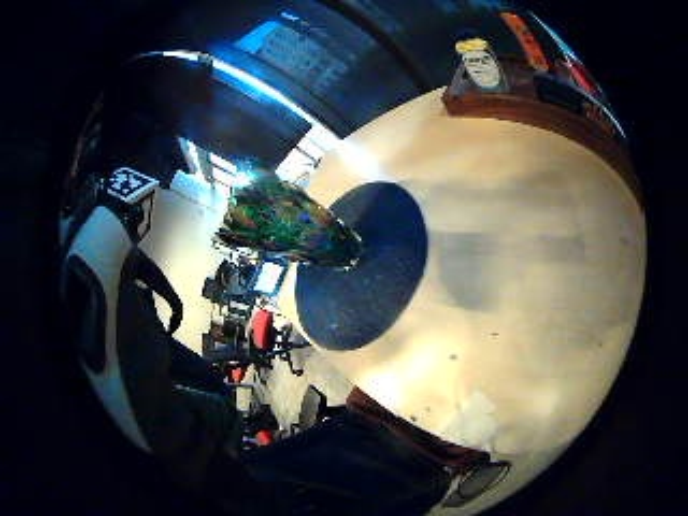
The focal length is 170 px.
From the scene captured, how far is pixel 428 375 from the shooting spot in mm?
132

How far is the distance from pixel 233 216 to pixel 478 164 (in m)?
0.333

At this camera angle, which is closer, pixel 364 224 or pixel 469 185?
pixel 469 185

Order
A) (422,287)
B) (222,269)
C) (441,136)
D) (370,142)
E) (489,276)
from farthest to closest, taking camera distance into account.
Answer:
(222,269), (370,142), (441,136), (422,287), (489,276)

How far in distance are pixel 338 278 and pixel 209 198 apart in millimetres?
3989

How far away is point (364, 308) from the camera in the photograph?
0.236 metres

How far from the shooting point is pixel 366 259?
27.8cm

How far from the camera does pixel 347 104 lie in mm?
1025

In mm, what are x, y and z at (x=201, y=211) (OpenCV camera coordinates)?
(-3264, -525, 2912)

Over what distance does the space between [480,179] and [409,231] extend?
130 millimetres

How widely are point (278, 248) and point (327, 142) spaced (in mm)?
1805

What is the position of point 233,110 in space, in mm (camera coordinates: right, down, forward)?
(-869, -952, 899)

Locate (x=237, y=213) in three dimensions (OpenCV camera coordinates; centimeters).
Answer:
(-11.8, -2.3, 15.7)

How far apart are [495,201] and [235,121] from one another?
1.589 meters

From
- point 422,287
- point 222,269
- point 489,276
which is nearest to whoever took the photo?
point 489,276

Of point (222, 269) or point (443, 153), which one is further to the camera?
point (222, 269)

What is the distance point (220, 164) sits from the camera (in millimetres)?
2224

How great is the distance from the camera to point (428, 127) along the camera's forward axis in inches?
12.22

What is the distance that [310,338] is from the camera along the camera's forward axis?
28.8 cm

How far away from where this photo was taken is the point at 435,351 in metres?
0.142

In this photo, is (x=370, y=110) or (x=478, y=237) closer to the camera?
(x=478, y=237)

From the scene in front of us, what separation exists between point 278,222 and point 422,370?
235 millimetres

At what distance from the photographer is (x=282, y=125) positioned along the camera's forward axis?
3.580 feet
